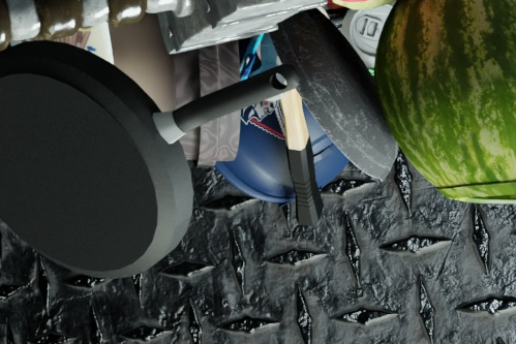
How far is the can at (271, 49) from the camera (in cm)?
114.0
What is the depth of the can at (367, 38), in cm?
119.4
